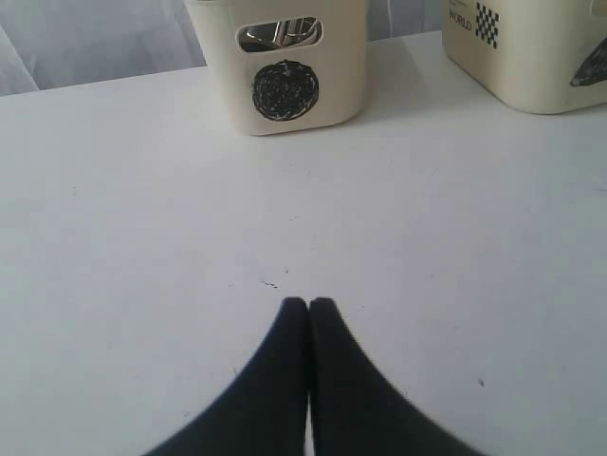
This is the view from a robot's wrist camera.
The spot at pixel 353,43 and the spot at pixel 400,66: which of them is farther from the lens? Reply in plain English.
The spot at pixel 400,66, it's more distant.

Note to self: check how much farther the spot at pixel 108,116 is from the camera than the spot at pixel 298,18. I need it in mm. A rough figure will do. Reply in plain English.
Just about 206 millimetres.

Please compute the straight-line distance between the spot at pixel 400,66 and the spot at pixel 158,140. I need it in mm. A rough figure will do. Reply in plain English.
The distance is about 328 millimetres.

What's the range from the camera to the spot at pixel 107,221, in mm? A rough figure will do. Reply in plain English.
Roughly 424 millimetres from the viewpoint.

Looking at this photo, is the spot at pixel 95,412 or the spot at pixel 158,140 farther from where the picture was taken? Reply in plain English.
the spot at pixel 158,140

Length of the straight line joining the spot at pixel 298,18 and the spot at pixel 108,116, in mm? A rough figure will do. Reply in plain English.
Just about 329 millimetres.

